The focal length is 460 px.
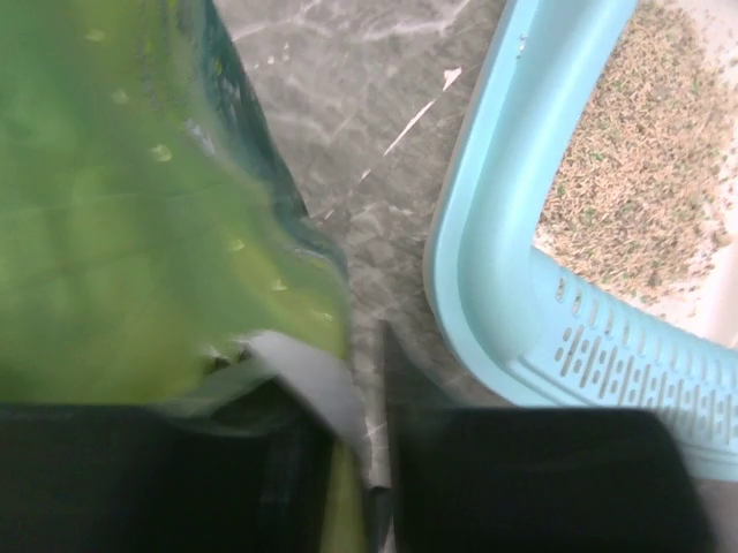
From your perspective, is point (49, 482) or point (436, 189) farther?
point (436, 189)

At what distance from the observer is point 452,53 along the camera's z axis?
349mm

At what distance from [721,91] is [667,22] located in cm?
8.6

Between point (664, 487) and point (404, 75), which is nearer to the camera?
point (664, 487)

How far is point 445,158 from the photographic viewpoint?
34.6 cm

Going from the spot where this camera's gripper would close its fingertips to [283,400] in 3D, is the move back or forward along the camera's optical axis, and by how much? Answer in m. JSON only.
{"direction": "back", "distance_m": 0.066}

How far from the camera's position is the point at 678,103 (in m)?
0.397

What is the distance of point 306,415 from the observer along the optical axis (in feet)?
0.286

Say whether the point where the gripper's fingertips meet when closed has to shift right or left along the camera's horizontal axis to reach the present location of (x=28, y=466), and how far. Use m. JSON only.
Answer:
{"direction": "left", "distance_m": 0.019}

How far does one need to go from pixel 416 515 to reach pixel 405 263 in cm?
27.7

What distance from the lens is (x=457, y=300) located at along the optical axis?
9.62 inches

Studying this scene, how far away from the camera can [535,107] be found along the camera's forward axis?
0.763 feet

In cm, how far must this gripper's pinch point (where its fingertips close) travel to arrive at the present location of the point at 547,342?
13.6

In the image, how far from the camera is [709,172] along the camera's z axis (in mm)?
413

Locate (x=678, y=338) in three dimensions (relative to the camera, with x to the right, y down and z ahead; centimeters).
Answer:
(19.3, 4.1, 28.7)

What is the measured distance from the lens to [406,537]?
0.077m

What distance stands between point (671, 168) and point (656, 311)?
0.126 m

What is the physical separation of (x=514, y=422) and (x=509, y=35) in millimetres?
274

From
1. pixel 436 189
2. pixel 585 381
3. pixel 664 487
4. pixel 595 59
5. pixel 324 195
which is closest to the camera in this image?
pixel 664 487

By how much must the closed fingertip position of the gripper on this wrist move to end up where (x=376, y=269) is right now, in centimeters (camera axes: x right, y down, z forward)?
(0.4, -2.2, 18.1)

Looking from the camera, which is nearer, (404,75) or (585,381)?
(585,381)

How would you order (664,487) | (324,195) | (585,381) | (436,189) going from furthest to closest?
(436,189)
(324,195)
(585,381)
(664,487)

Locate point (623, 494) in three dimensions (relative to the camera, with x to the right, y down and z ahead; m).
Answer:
(0.017, 0.015, 0.030)

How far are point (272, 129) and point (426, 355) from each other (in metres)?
0.196

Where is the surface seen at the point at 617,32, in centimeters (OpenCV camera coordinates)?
(11.7, -11.8, 21.9)

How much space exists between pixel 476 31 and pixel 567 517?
0.392 meters

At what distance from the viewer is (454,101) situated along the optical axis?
1.145ft
